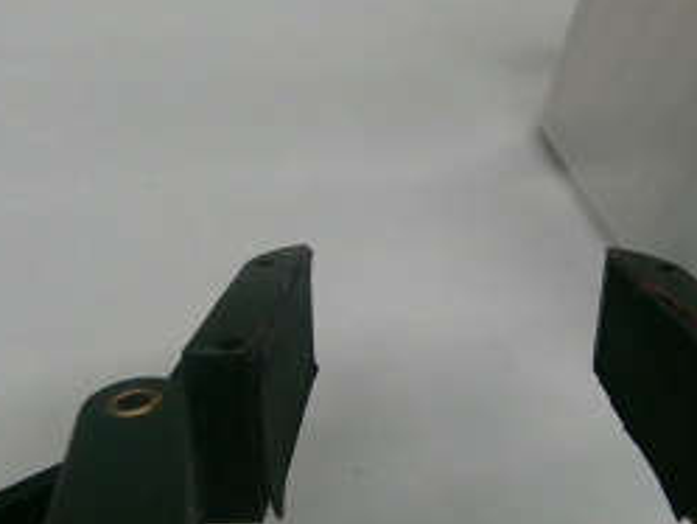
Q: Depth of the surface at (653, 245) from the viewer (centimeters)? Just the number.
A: 19.0
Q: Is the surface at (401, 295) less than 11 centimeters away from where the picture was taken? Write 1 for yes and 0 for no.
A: 0
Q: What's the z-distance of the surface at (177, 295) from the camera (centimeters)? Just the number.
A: 18.4
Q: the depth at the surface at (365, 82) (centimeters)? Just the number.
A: 25.3
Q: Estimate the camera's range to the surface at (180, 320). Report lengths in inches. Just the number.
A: 7.1
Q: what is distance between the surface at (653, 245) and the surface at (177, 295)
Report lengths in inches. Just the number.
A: 5.9
